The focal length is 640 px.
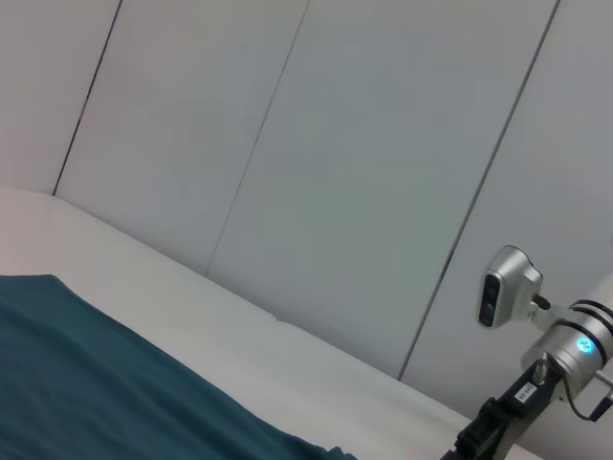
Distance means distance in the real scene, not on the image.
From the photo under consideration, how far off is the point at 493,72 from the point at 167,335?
0.582 m

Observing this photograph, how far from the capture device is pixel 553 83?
891mm

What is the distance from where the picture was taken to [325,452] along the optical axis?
1.709ft

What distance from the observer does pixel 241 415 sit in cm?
55.9

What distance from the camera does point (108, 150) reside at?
119.4 cm

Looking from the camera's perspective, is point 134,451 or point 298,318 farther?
point 298,318

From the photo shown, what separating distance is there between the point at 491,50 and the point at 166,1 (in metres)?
0.582

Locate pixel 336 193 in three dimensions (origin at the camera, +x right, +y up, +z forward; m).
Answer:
(0.048, 0.058, 1.012)

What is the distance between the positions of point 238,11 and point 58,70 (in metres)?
0.337

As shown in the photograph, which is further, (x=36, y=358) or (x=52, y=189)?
(x=52, y=189)

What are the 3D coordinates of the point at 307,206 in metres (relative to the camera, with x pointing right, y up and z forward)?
(0.002, 0.037, 1.032)

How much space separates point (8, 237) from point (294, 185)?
1.422ft

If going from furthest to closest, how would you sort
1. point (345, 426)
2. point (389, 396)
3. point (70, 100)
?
point (70, 100), point (389, 396), point (345, 426)

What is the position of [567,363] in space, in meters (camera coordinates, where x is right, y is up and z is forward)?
(0.240, -0.123, 0.599)

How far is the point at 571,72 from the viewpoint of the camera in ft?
2.898

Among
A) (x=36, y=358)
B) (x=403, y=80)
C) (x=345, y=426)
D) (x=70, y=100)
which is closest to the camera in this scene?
(x=36, y=358)

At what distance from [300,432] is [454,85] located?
57.5 centimetres

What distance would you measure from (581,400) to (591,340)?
27.3cm

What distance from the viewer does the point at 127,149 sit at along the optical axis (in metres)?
1.179

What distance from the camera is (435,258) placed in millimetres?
941

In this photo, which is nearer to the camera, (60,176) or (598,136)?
(598,136)

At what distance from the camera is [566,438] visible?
2.789 feet

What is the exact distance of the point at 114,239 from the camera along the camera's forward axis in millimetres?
1078
